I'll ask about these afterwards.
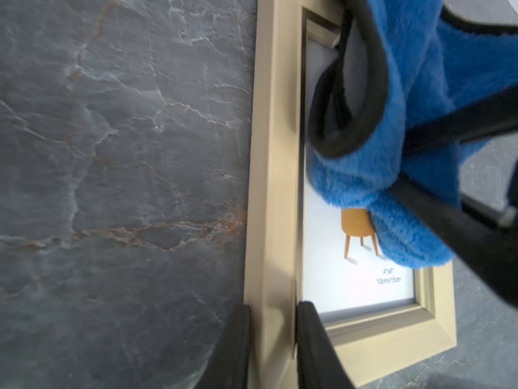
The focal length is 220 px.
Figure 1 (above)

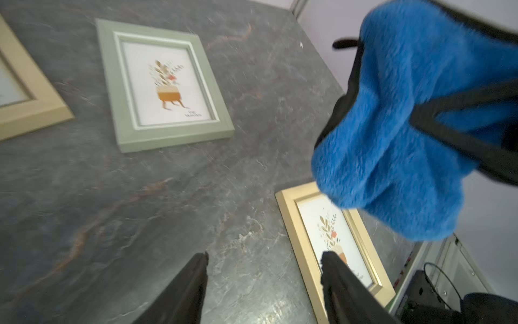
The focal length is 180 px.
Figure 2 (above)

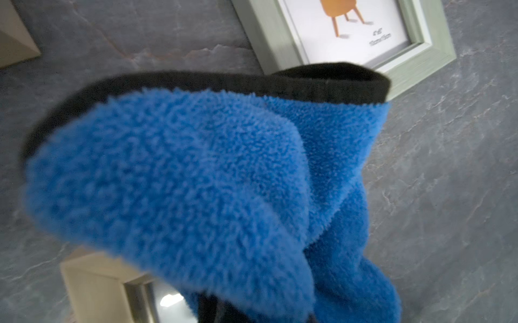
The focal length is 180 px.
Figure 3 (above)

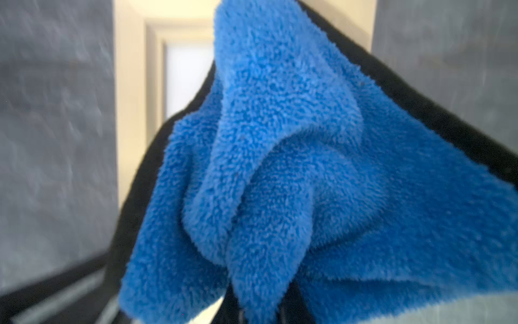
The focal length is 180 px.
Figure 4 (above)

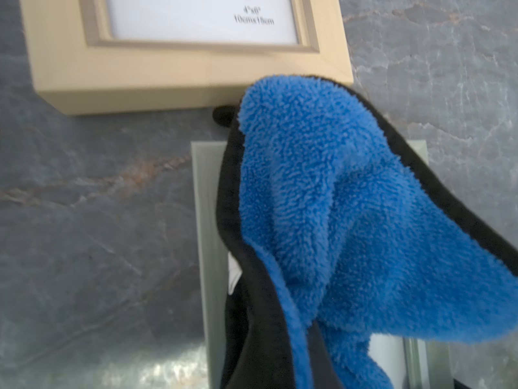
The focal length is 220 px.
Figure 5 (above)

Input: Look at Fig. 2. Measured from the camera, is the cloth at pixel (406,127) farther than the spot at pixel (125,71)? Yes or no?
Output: no
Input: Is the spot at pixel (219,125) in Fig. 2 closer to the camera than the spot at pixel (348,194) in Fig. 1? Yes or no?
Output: no
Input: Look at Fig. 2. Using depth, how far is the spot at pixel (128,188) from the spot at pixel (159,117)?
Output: approximately 9.5 cm
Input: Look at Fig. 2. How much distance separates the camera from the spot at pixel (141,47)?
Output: approximately 28.6 cm
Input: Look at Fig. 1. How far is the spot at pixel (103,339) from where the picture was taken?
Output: approximately 8.3 cm
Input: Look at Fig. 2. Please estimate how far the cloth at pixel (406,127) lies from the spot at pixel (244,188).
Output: approximately 20.0 cm
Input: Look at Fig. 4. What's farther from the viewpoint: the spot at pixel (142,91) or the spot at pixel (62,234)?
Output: the spot at pixel (62,234)
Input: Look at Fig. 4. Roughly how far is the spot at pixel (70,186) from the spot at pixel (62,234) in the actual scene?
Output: approximately 4.0 cm
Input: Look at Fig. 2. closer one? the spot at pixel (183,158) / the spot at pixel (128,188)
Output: the spot at pixel (128,188)
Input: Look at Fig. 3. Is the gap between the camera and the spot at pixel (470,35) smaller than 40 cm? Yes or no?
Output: yes
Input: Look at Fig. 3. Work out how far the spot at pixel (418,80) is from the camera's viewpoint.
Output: approximately 15.8 cm
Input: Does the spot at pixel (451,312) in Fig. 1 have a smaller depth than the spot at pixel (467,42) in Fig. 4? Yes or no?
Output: no
